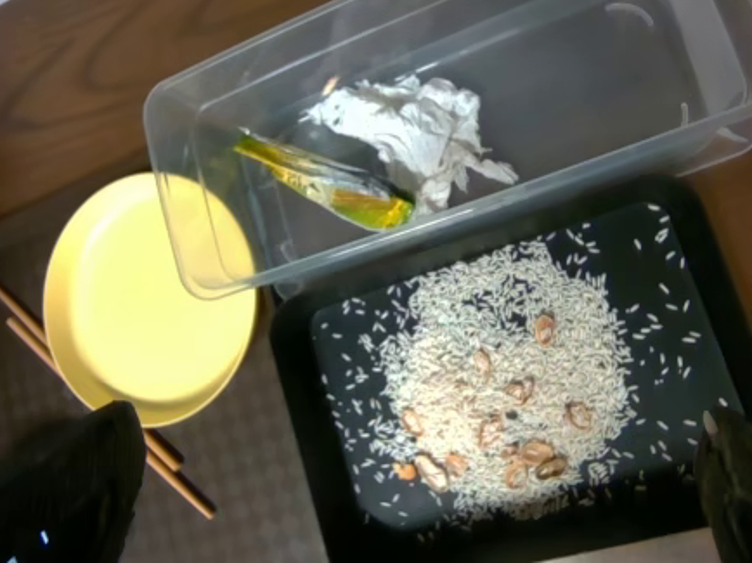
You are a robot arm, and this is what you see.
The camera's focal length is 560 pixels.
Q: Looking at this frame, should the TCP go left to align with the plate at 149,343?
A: yes
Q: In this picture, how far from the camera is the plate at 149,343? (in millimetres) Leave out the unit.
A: 427
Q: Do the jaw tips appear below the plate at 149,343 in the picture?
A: yes
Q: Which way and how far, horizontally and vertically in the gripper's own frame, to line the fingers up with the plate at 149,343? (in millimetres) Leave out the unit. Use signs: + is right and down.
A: [-203, 172]
